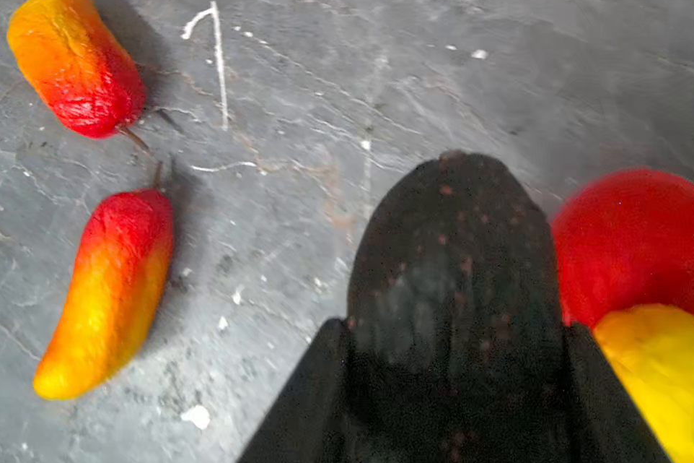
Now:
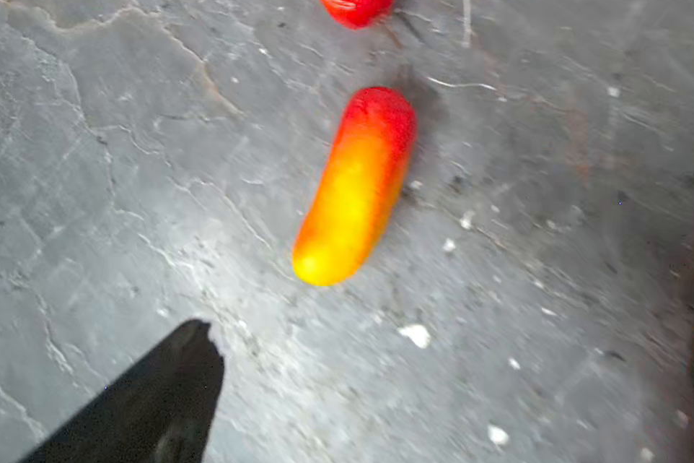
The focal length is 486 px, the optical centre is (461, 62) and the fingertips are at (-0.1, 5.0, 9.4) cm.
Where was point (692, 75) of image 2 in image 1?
[437, 114]
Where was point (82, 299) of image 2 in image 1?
out of view
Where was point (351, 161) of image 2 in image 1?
[88, 273]
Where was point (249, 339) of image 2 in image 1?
[33, 459]
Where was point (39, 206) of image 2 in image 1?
out of view
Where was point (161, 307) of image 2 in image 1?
out of view
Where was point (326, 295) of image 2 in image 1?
[107, 398]
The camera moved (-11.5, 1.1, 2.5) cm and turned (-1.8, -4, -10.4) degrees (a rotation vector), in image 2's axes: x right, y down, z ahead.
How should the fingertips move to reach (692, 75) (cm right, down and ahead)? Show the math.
In image 1: (437, 114)
Lens distortion: small
Corrected for the turn = (437, 114) rotated by (1.8, 4, 10.4) degrees = (463, 97)
Parallax in x = 463 − 692 = -229 px
Pixels from centre = 463 − 461 = 2 px
Depth = (focal length × move right − pixels from centre × move ahead) ÷ parallax = (486 × (-11.5) − 2 × 2.5) ÷ (-229) = (-5589 − 5) ÷ (-229) = -5594 ÷ (-229) = 24.4 cm
Right of the camera = (x − centre x) × depth ÷ focal length = (692 − 461) × 24.4 ÷ 486 = 11.6 cm
Down from the camera = (y − centre y) × depth ÷ focal length = (75 − 62) × 24.4 ÷ 486 = 0.7 cm
From the fingertips = (right, down, depth) − fingertips = (11.6, 0.7, 24.4) − (-0.1, 5.0, 9.4) = (11.7, -4.3, 15.0) cm
Is that point where the fingertips would close? no
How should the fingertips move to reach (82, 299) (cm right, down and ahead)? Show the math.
In image 1: out of view, so can't triangulate
Depth by eye ≈ 22.4 cm
Right of the camera ≈ -17.5 cm
Down from the camera ≈ 10.2 cm
From the fingertips = (right, down, depth) − fingertips = (-17.5, 10.2, 22.4) − (-0.1, 5.0, 9.4) = (-17.4, 5.2, 13.0) cm
Is that point where the fingertips would close? no
